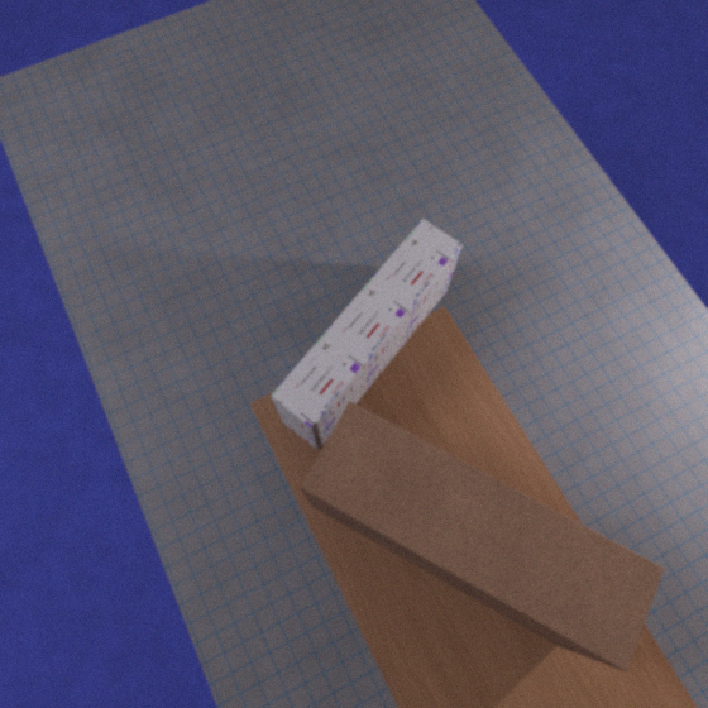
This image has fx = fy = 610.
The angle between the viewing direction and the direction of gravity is 19 deg.
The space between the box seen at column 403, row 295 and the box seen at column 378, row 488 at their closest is 2 centimetres.
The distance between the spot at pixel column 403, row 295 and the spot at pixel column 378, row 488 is 19 centimetres.
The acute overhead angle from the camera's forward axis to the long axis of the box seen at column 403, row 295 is 37 deg.
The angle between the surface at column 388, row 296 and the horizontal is 0 deg.
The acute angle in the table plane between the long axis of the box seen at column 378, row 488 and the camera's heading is 62 deg.
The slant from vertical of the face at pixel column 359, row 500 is 90 deg.
